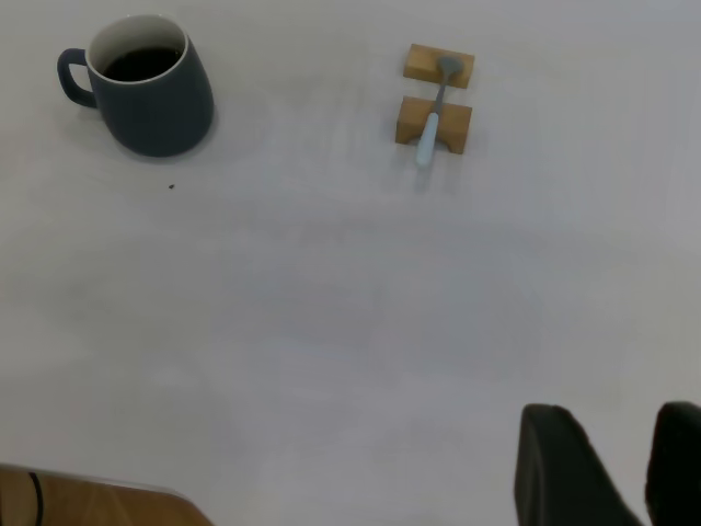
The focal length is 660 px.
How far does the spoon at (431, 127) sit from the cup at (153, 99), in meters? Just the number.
0.221

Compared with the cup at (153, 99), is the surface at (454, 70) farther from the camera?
Yes.

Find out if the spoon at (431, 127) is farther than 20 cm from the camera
Yes.

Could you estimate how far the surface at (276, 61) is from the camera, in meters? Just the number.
0.624

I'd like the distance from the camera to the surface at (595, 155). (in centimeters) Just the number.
57.8

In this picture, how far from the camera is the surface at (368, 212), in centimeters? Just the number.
54.6

